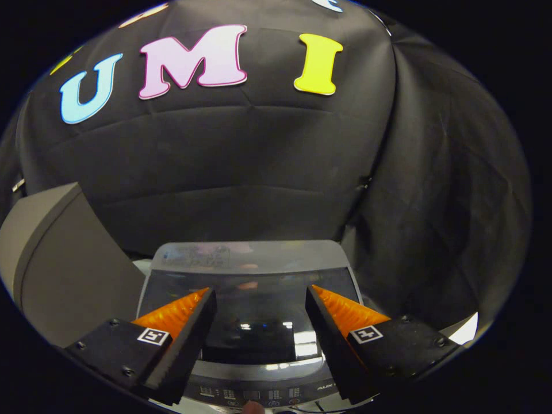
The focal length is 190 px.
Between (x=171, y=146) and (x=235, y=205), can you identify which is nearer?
(x=171, y=146)

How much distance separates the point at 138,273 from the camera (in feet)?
0.84

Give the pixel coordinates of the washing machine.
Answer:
(249, 344)

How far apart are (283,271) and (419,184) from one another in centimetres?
64.6

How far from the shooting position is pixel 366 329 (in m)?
0.07

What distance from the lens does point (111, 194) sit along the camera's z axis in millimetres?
573

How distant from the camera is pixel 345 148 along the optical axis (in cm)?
69.7

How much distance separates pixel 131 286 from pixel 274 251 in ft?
0.88

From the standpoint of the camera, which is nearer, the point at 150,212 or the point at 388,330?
the point at 388,330

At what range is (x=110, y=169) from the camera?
0.51 metres

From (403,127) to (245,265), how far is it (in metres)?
0.79

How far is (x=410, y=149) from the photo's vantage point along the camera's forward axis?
0.56 metres

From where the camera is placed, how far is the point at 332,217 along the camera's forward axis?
3.108ft

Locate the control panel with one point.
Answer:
(258, 394)

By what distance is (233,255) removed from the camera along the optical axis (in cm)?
30.2

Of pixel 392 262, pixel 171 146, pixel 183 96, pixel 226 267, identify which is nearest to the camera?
pixel 226 267

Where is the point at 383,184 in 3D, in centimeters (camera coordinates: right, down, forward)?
(47.9, -11.6, 73.5)

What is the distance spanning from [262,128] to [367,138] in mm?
441

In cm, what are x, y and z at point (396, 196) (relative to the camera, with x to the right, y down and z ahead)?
(51.0, -5.4, 67.9)
